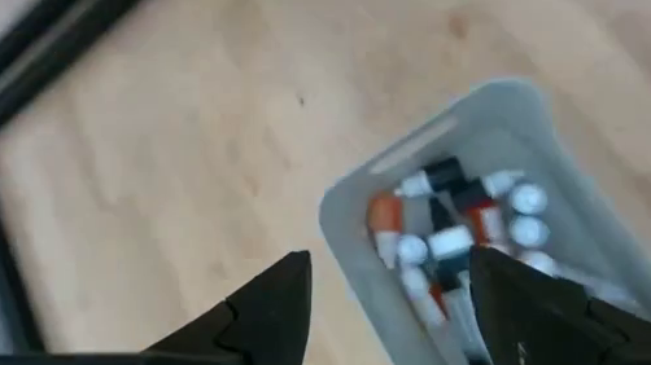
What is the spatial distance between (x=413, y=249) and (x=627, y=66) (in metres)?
0.18

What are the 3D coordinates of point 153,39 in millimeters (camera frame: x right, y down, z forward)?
(-162, -135, 406)

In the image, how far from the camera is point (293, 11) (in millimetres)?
353

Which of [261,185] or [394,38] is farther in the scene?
[261,185]

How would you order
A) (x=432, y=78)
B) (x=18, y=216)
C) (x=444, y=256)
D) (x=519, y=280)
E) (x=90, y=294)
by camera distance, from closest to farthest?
(x=519, y=280), (x=444, y=256), (x=432, y=78), (x=90, y=294), (x=18, y=216)

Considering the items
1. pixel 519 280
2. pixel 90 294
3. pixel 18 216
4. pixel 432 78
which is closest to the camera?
pixel 519 280

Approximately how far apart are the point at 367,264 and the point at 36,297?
1.125 feet

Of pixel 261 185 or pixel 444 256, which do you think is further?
pixel 261 185

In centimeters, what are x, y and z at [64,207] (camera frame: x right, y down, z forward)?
(-25.5, 2.5, 42.2)

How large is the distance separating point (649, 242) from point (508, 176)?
9.1 cm

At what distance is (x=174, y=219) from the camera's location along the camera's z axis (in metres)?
0.37

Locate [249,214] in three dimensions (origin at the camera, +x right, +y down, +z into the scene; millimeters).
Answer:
(-61, 26, 345)

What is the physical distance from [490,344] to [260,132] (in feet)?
0.94

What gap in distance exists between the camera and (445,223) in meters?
0.27

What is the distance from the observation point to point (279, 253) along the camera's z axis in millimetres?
332

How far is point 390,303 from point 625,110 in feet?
0.64

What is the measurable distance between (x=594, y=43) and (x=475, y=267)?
245mm

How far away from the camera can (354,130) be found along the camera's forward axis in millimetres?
320

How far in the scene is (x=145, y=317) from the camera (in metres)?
0.37

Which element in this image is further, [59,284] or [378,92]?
[59,284]

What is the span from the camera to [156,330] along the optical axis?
0.37 m

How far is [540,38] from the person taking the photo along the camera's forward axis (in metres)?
0.28

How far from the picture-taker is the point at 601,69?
0.26 m
